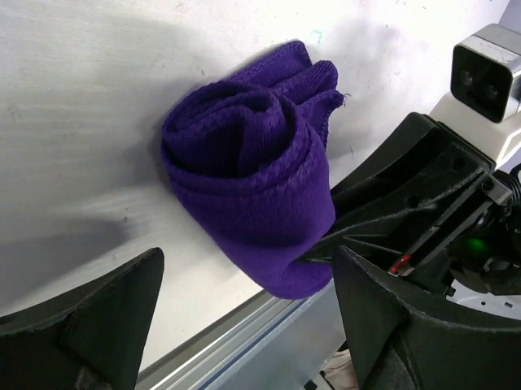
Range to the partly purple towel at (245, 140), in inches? 5.0 in
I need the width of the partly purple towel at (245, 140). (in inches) 2.9 in
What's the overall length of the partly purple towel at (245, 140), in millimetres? 111 mm
